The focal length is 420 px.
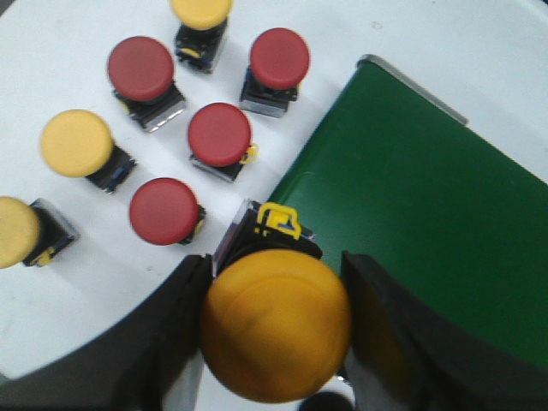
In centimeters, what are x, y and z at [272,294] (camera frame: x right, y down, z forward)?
(0.0, 2.6, 10.1)

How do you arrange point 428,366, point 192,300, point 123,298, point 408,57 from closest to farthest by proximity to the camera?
point 428,366
point 192,300
point 123,298
point 408,57

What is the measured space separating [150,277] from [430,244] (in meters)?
0.193

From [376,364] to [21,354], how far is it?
0.283 metres

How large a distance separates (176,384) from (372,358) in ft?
0.141

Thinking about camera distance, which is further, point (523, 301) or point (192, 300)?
point (523, 301)

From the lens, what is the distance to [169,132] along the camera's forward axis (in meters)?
0.318

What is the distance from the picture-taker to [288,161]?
1.075ft

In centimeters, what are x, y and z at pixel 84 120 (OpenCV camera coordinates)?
(-10.7, -3.7, 23.7)

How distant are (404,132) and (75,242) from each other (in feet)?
0.780

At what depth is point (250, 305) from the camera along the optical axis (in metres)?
0.101

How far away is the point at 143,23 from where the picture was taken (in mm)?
325

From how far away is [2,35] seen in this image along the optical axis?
310mm

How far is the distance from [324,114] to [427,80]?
95 millimetres

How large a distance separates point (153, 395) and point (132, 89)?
8.04 inches

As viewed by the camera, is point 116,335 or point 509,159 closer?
point 116,335

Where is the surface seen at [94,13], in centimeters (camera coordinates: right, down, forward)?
(-13.6, -13.1, 32.1)

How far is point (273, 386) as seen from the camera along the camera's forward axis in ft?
0.326

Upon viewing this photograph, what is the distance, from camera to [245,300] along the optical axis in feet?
0.332

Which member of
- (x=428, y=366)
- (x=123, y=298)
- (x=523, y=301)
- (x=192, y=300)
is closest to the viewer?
(x=428, y=366)

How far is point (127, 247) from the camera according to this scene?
0.303 meters

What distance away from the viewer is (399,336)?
0.079 metres

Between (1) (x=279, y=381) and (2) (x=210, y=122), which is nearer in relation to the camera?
(1) (x=279, y=381)
